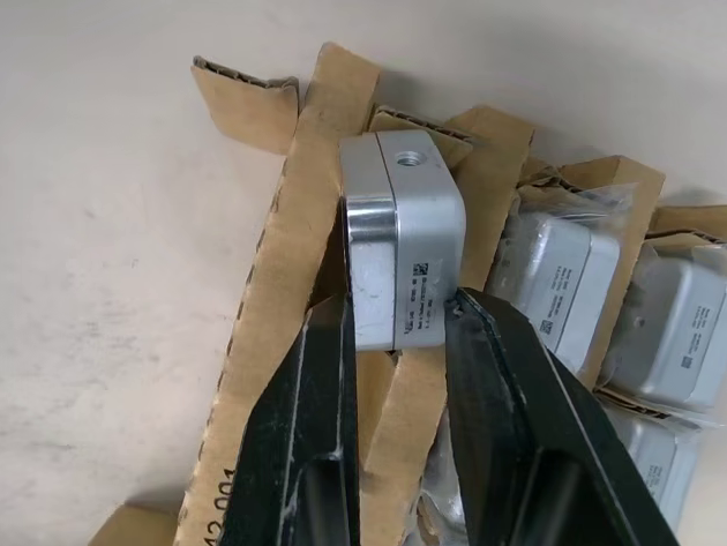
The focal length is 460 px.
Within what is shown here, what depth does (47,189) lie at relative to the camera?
133 mm

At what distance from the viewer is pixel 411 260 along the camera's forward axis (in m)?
0.088

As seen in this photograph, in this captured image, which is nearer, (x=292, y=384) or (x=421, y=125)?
(x=292, y=384)

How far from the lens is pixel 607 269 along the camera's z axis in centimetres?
12.1

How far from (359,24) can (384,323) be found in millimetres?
103

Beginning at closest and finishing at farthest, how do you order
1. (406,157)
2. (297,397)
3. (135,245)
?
1. (297,397)
2. (406,157)
3. (135,245)

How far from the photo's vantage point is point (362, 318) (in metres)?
0.094

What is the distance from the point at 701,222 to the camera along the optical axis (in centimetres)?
14.6

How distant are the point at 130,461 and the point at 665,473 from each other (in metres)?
0.163

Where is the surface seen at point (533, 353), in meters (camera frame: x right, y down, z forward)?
(0.026, 0.012, 0.069)

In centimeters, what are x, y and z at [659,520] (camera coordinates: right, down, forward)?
(3.5, 2.9, 5.4)

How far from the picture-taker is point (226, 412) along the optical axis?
0.111 meters

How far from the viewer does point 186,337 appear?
0.144 meters

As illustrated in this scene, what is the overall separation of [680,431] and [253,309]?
127 millimetres

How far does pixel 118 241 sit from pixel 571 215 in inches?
5.28

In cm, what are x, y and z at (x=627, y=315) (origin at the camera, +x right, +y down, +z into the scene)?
(8.0, 1.3, 13.7)

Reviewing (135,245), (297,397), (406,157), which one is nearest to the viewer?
(297,397)

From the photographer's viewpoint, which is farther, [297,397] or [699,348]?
[699,348]

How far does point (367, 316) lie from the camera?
9.4 cm

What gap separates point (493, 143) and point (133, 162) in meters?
0.105

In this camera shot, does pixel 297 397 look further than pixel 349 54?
No

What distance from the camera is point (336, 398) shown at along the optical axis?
0.207 feet

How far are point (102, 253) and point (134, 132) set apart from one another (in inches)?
1.51
